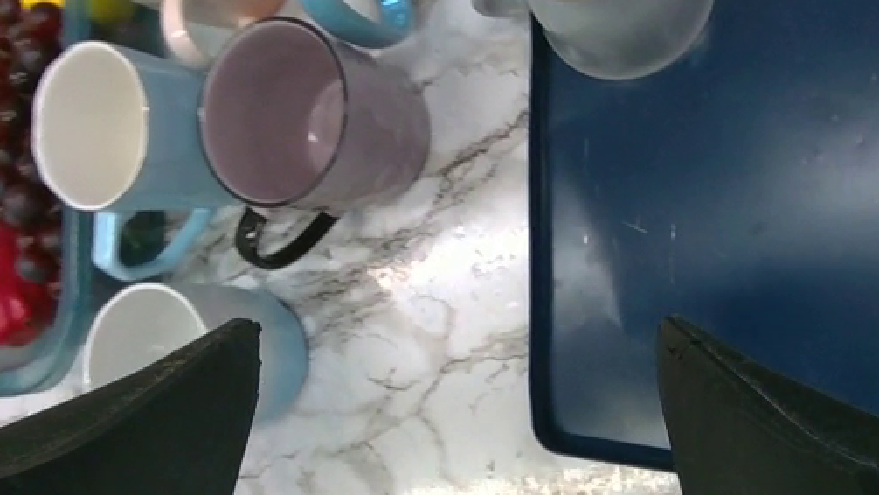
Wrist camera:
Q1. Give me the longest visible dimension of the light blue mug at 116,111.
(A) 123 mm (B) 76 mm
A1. (A)

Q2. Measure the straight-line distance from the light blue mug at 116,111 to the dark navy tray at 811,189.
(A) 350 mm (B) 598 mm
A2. (A)

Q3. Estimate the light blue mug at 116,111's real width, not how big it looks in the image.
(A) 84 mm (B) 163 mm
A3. (A)

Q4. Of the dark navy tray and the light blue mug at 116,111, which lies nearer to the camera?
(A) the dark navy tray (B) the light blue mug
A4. (A)

